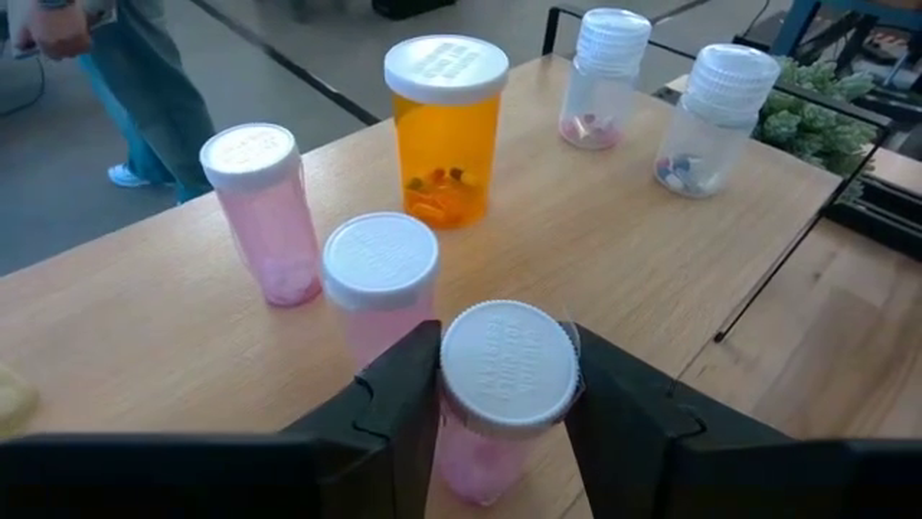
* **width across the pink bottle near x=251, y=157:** 0.024 m
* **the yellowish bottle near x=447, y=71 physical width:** 0.038 m
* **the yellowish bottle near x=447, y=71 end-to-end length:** 0.075 m
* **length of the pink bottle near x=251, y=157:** 0.065 m
